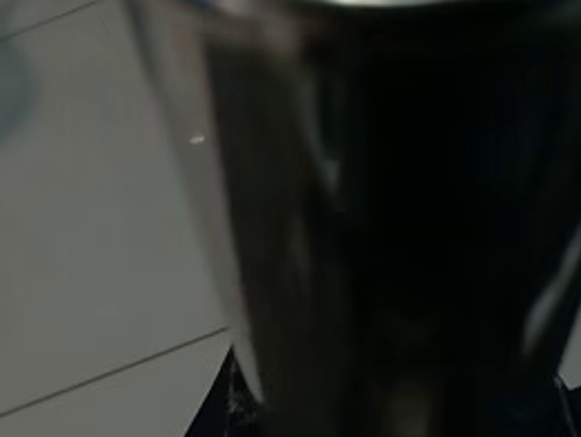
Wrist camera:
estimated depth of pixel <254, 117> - 4.9 cm.
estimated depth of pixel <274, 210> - 5.3 cm.
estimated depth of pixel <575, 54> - 4.5 cm.
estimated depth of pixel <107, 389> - 92.8 cm.
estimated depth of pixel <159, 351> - 93.4 cm.
